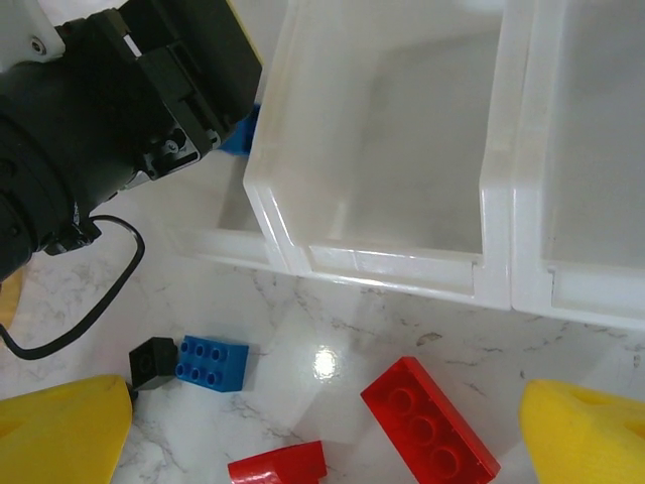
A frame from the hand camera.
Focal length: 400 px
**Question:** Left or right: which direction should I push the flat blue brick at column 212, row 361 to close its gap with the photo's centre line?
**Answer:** right

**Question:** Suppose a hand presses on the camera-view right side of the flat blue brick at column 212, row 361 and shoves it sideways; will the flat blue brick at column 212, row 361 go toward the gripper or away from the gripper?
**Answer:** away from the gripper

